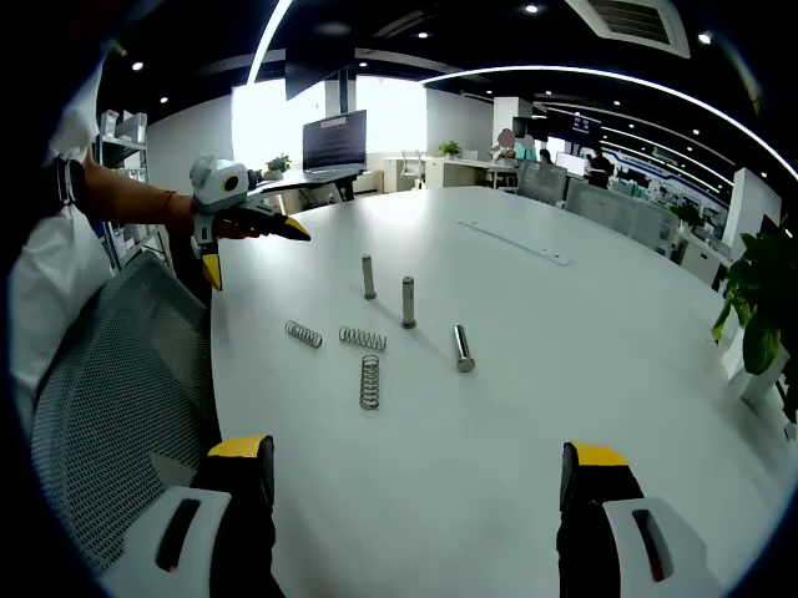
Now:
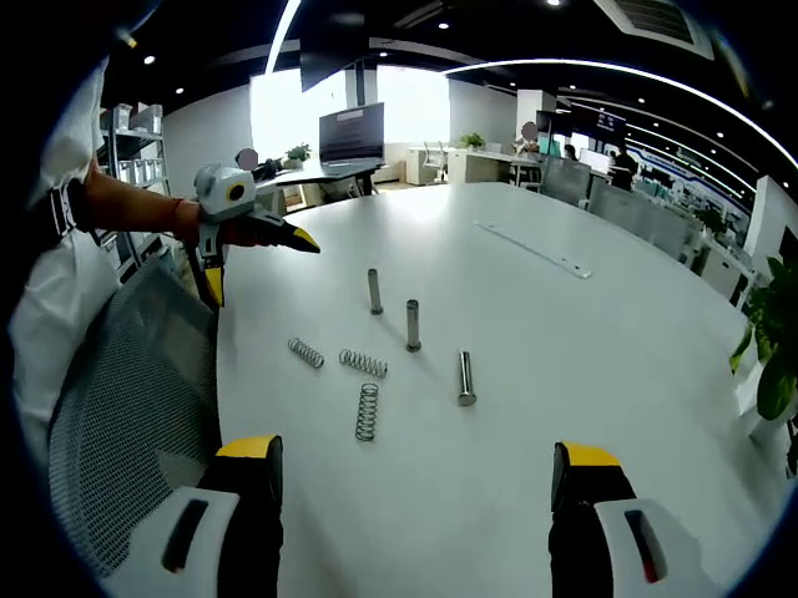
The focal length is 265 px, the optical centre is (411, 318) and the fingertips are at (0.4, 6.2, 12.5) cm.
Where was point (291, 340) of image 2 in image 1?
[288, 324]
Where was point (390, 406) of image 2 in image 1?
[391, 377]
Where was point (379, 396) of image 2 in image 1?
[380, 367]
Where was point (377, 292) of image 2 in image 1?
[371, 278]
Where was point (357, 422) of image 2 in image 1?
[360, 392]
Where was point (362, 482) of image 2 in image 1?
[368, 451]
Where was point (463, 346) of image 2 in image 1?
[457, 321]
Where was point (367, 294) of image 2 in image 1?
[360, 281]
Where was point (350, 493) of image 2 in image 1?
[357, 463]
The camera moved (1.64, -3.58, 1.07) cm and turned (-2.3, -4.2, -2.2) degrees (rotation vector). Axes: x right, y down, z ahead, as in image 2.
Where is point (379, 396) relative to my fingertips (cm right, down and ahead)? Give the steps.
Match in image 1: (380, 367)
Lens distortion: small
Without the rotation = (380, 367) rotated by (2.3, 4.2, 2.2) degrees = (398, 355)
Shift in y = 355 - 396 = -41 px
Pixels from centre = 355 - 318 = 37 px
Depth = (focal length * move down - pixels from centre * move ahead) / shift = (265 * (-3.58) - 37 * 1.07) / (-41) = (-948.7 - 39.59) / (-41) = -988.29 / (-41) = 24.1 cm
Right of the camera: about -3.0 cm
Down from the camera: about 7.4 cm
Offset = (right, down, depth) - fingertips = (-3.0, 7.4, 24.1) - (0.4, 6.2, 12.5) = (-3.4, 1.2, 11.6) cm
Would the fingertips close on that exact spot? no
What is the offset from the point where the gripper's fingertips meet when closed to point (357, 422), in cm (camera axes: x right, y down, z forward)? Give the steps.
Match in image 1: (360, 392)
Lens distortion: too large to triangulate
Depth by eye: about 21.1 cm
Right of the camera: about -4.7 cm
Down from the camera: about 9.0 cm
Offset = (right, down, depth) - fingertips = (-4.7, 9.0, 21.1) - (0.4, 6.2, 12.5) = (-5.1, 2.8, 8.6) cm
Would the fingertips close on that exact spot? no
